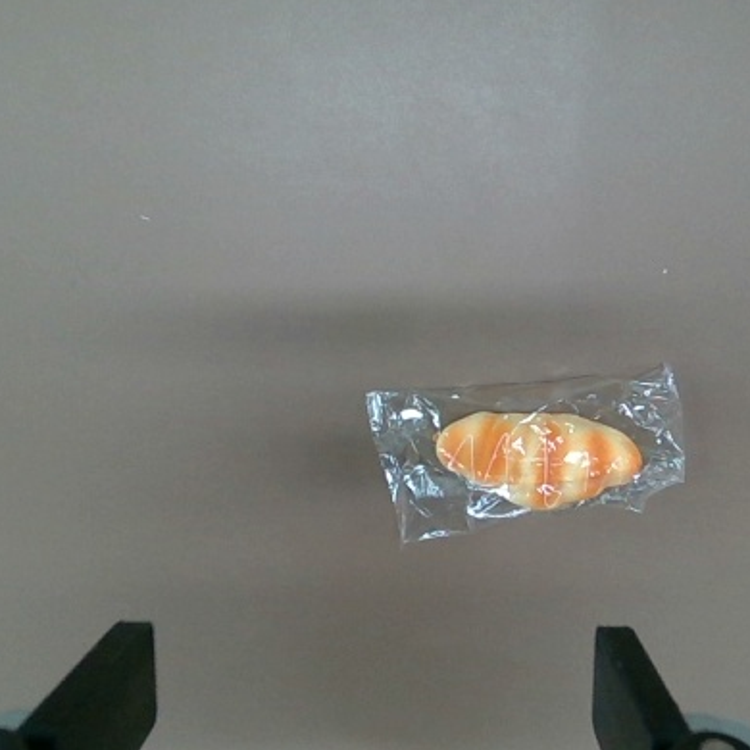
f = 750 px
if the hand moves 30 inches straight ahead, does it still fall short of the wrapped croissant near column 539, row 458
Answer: No
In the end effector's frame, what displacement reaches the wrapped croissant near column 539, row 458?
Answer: Move 8.6 centimetres right, 6.0 centimetres down and 30.0 centimetres forward.
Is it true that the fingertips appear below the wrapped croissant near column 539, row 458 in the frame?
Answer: Yes.
